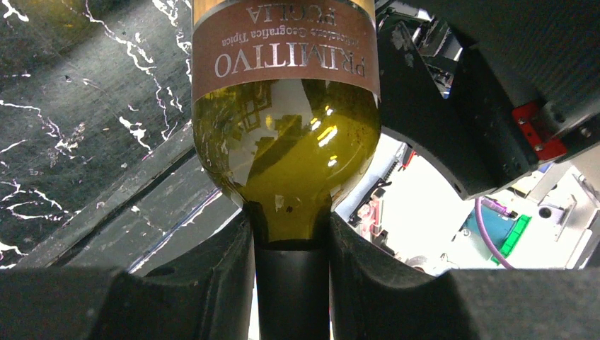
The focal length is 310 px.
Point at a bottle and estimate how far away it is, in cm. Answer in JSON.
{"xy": [286, 69], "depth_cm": 9.1}
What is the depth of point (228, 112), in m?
0.096
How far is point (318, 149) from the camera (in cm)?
9.6
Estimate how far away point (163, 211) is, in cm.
32.0
